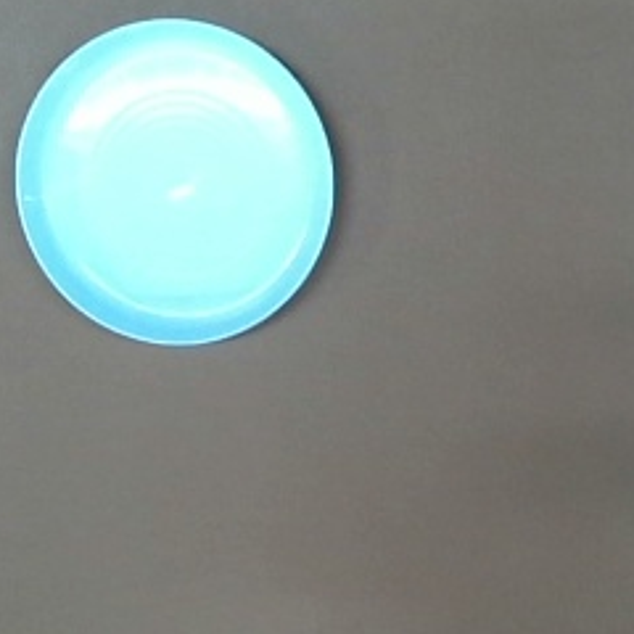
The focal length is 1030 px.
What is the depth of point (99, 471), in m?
0.641
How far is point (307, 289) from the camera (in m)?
0.614
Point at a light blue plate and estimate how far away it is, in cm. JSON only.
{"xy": [173, 146], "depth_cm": 59.8}
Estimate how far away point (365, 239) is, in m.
0.607
